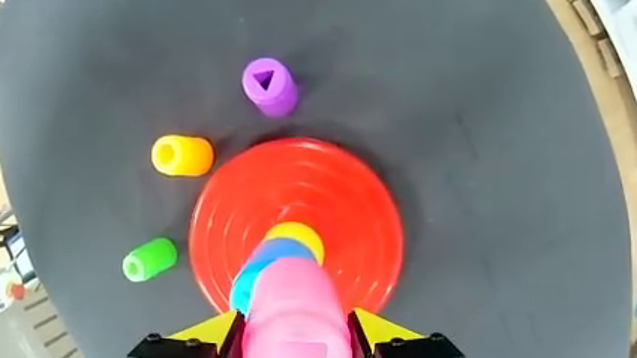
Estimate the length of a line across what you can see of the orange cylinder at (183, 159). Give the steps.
Real span ~ 2.9 cm
Opposite edges: (183, 135), (183, 176)
Apparent span = 176 - 135 = 41 px
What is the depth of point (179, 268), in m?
0.27
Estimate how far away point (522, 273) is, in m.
0.24
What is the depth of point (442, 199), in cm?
24.1
